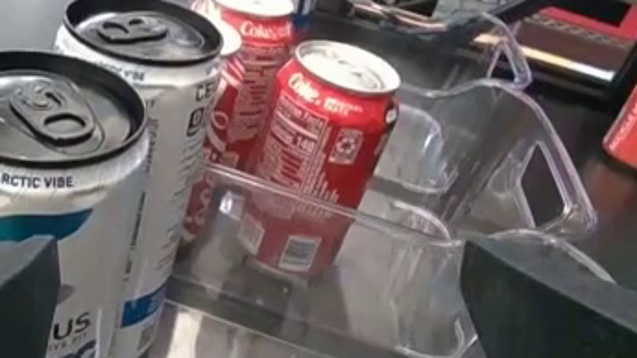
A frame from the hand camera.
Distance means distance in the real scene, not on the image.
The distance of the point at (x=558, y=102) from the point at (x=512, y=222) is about 43.1 cm.
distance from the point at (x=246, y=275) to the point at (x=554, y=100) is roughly 54.7 cm
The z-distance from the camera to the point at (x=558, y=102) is 74.0 cm.
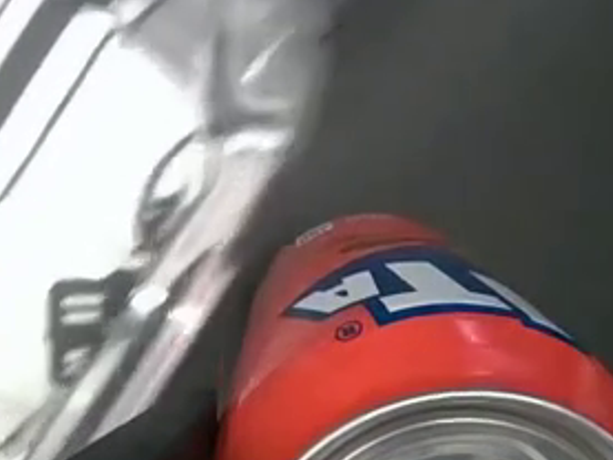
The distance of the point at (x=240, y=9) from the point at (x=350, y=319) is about 14.6 cm.
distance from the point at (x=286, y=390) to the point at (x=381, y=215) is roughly 12.6 cm
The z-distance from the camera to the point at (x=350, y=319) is 9.0 cm.
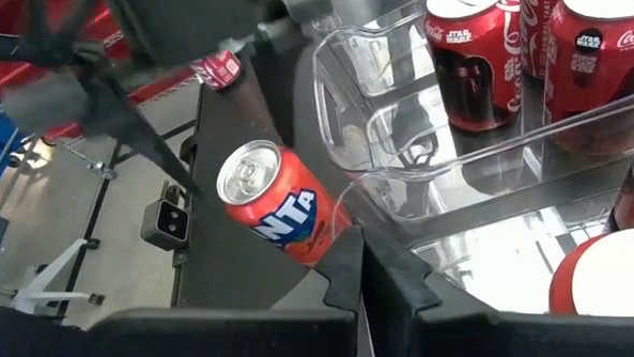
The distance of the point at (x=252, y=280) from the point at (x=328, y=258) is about 29.1 cm.
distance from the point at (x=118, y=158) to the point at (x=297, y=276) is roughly 260.8 cm
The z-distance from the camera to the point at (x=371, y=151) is 36.8 cm.
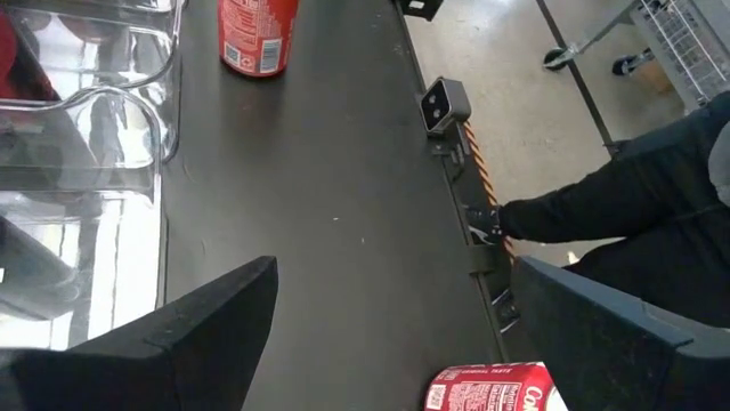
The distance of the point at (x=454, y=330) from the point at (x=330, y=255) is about 12.4 cm.
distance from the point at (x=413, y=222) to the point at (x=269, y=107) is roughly 17.1 cm
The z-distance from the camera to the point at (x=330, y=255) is 30.8 cm.
